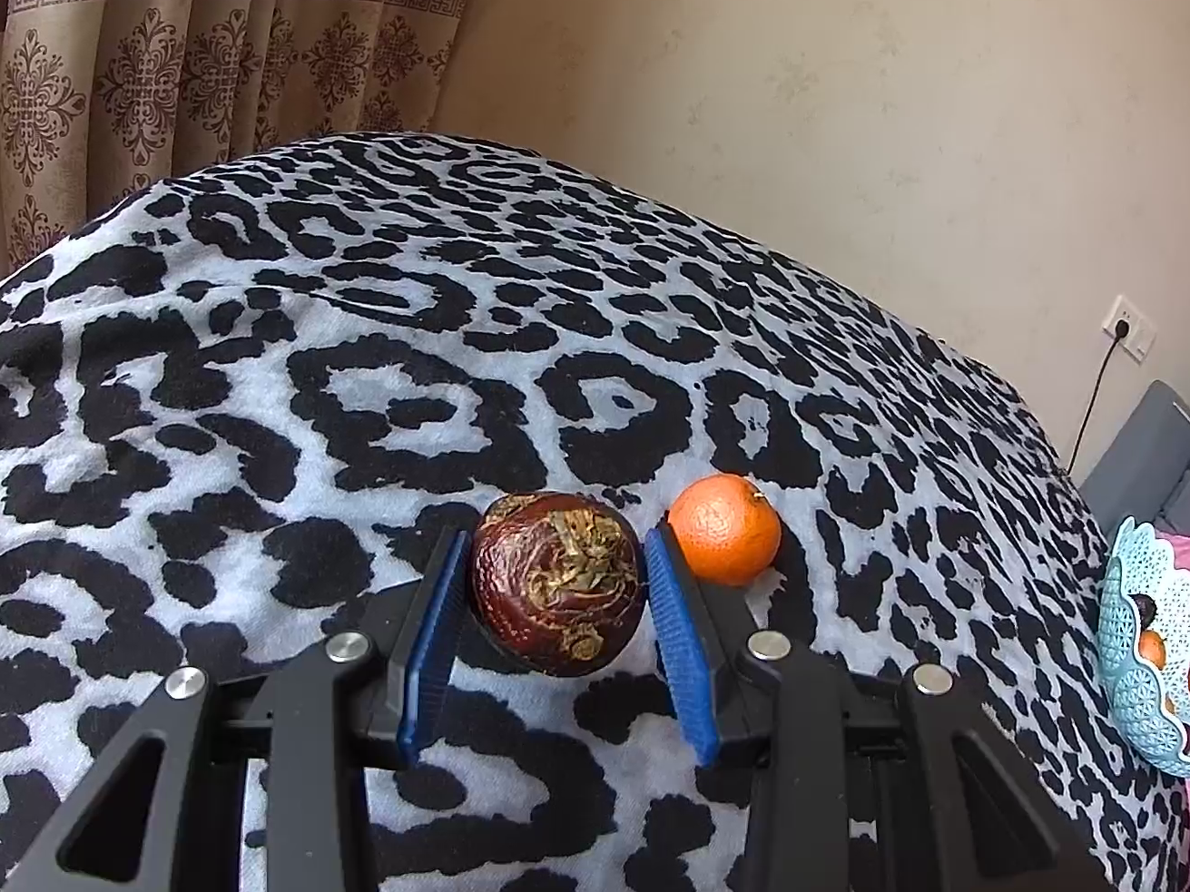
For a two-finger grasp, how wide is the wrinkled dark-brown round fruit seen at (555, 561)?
approx. 3.4 cm
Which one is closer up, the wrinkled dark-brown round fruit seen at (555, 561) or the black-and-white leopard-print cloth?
the wrinkled dark-brown round fruit
